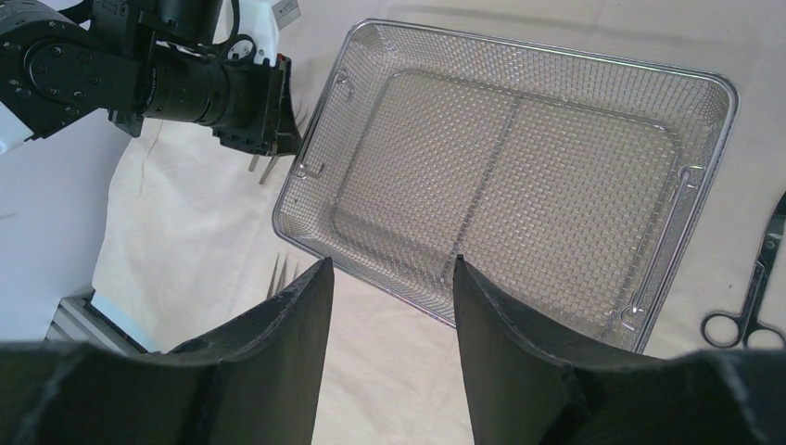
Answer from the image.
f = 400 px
Q: How far does the arm still need to advance before the fingertips are even with the scissors near (746, 322)?
A: 2 inches
Q: How far is the scissors near (746, 322) laterally from where the fingertips are?
A: right: 11 inches
